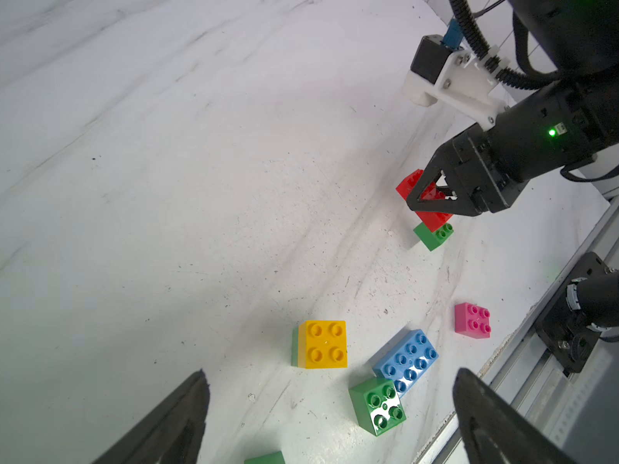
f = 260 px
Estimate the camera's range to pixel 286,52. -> 41 centimeters
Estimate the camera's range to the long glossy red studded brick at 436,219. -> 28 centimeters
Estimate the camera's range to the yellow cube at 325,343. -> 19 centimeters
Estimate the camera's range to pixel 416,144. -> 40 centimeters
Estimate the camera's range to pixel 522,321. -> 33 centimeters
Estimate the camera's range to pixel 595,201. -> 46 centimeters
